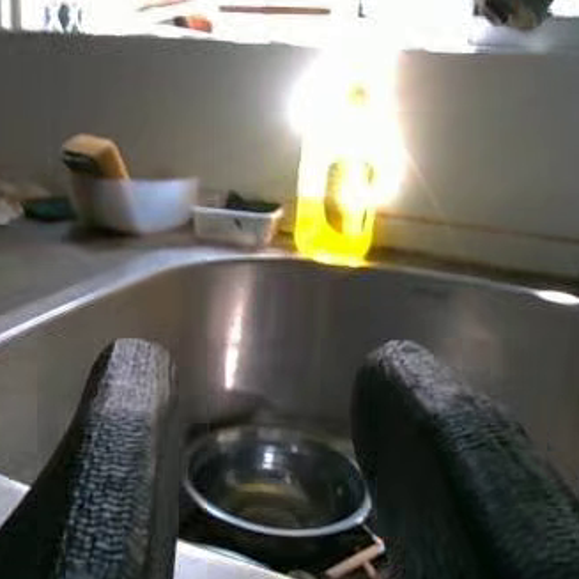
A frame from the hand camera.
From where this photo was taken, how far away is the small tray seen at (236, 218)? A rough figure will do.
69 centimetres

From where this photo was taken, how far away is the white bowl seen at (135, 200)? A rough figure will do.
69 centimetres

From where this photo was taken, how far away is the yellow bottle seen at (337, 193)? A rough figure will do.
65 centimetres

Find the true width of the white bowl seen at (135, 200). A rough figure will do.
5 centimetres

